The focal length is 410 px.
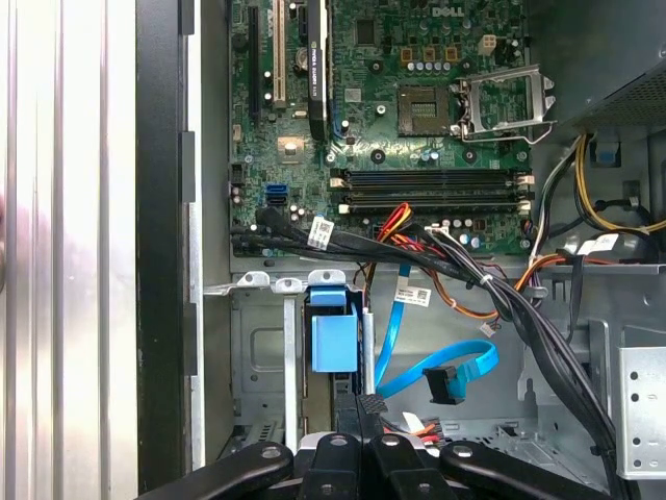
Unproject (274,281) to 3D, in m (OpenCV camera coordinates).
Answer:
(-0.026, 0.013, 0.194)

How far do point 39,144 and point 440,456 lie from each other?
402 millimetres

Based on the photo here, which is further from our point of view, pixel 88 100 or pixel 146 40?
pixel 88 100

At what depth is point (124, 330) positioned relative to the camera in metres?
0.351

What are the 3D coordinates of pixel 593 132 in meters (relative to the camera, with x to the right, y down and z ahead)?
(0.208, -0.096, 0.323)

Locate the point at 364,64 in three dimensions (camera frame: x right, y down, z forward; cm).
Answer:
(2.8, -15.7, 34.0)

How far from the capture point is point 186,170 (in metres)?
0.182

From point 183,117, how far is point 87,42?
0.260 meters

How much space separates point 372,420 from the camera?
139 mm

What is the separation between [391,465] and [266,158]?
27.6cm

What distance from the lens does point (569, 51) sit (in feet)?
0.962

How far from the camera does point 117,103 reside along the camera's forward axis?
0.356m

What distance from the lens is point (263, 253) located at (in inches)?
12.92

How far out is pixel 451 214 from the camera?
331 millimetres

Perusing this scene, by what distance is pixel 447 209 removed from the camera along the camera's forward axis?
327 millimetres

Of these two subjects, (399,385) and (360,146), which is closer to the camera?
(399,385)

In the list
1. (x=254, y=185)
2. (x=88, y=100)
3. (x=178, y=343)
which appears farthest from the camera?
(x=88, y=100)

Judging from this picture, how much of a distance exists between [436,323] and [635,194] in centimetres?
20.2

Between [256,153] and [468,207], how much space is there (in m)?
0.173

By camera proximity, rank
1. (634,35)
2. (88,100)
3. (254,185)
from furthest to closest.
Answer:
(88,100)
(254,185)
(634,35)

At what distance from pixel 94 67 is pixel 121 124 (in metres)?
0.056

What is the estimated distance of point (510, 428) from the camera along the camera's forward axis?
1.129 ft
